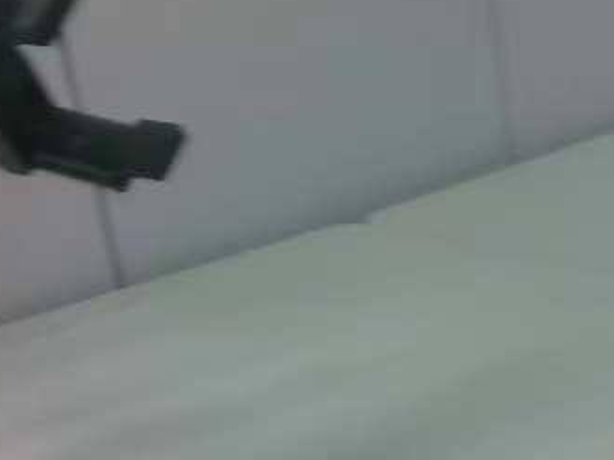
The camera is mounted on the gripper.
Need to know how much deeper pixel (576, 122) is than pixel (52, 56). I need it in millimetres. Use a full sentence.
From the viewpoint, pixel (576, 122) is farther than pixel (52, 56) by approximately 229 mm.
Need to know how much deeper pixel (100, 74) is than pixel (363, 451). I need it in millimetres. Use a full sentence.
From the viewpoint, pixel (100, 74) is farther than pixel (363, 451) by approximately 361 mm.
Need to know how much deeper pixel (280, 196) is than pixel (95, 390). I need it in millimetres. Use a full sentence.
From the viewpoint, pixel (280, 196) is farther than pixel (95, 390) by approximately 284 mm.
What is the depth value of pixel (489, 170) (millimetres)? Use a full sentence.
In this image, the depth of pixel (489, 170) is roughly 1014 mm.
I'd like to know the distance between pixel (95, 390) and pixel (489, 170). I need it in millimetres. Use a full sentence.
The straight-line distance between pixel (95, 390) and pixel (489, 170) is 495 mm.
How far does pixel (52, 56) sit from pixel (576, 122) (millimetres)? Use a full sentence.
A string stretched from pixel (576, 122) to pixel (52, 56) would measure 489 mm.
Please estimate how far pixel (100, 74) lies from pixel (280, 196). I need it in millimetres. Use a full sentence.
The distance separating pixel (100, 74) and pixel (280, 196) is roughly 173 mm.
